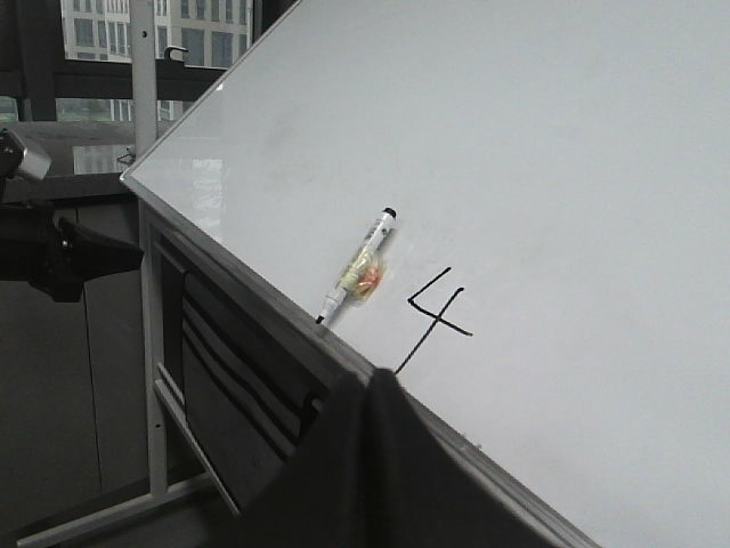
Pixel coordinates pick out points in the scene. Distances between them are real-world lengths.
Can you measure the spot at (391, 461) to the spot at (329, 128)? About 26.0 inches.
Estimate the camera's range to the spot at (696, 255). Roughly 14.8 inches.
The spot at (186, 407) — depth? The spot at (186, 407) sits about 40.1 inches away.
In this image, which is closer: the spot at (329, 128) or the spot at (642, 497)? The spot at (642, 497) is closer to the camera.
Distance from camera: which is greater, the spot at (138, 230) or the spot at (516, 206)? That would be the spot at (138, 230).
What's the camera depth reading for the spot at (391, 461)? It's about 3.1 inches away.
